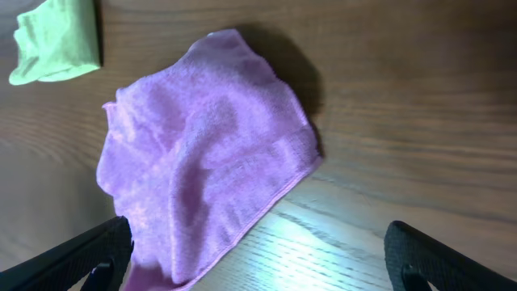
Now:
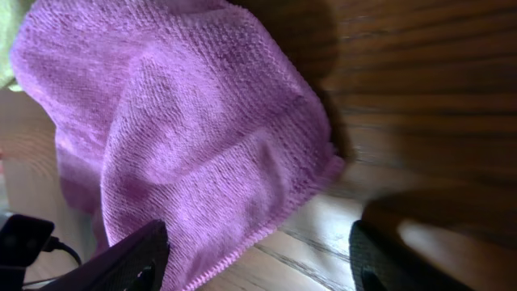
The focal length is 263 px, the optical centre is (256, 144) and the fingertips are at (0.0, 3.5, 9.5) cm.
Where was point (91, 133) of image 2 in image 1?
[156, 132]
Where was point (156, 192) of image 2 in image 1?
[201, 174]
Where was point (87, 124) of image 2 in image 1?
[158, 126]
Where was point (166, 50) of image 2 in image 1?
[243, 98]
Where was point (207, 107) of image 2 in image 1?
[256, 127]
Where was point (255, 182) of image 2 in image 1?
[273, 167]
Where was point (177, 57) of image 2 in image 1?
[247, 102]
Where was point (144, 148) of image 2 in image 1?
[206, 147]
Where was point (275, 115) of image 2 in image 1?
[290, 134]
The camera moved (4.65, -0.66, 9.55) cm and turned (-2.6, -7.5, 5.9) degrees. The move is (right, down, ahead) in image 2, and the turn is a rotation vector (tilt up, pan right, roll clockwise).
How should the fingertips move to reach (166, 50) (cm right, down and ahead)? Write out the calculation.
In image 1: (243, 98)
Lens distortion: small
Corrected for the turn = (243, 98) rotated by (2.6, 7.5, -5.9) degrees = (272, 85)
Disparity in x = 272 - 166 = 106 px
Pixels from centre = 272 - 256 = 16 px
Depth = (focal length * move right - pixels from centre * move ahead) / disparity = (263 * 4.65 - 16 * 9.55) / 106 = (1222.95 - 152.8) / 106 = 1070.15 / 106 = 10.1 cm
Right of the camera = (x - centre x) * depth / focal length = (166 - 256) * 10.1 / 263 = -3.5 cm
Down from the camera = (y - centre y) * depth / focal length = (50 - 144) * 10.1 / 263 = -3.6 cm
Offset = (right, down, depth) - fingertips = (-3.5, -3.6, 10.1) - (0.0, 3.5, 9.5) = (-3.5, -7.1, 0.6) cm
If I closed now, would that point be between the fingertips? no
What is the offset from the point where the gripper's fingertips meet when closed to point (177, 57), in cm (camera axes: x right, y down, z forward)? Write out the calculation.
In image 1: (247, 102)
Lens distortion: small
Corrected for the turn = (247, 102) rotated by (2.6, 7.5, -5.9) degrees = (277, 89)
Disparity in x = 277 - 177 = 100 px
Pixels from centre = 277 - 256 = 21 px
Depth = (focal length * move right - pixels from centre * move ahead) / disparity = (263 * 4.65 - 21 * 9.55) / 100 = (1222.95 - 200.55) / 100 = 1022.4 / 100 = 10.2 cm
Right of the camera = (x - centre x) * depth / focal length = (177 - 256) * 10.2 / 263 = -3.1 cm
Down from the camera = (y - centre y) * depth / focal length = (57 - 144) * 10.2 / 263 = -3.4 cm
Offset = (right, down, depth) - fingertips = (-3.1, -3.4, 10.2) - (0.0, 3.5, 9.5) = (-3.1, -6.9, 0.7) cm
If I closed now, would that point be between the fingertips? no
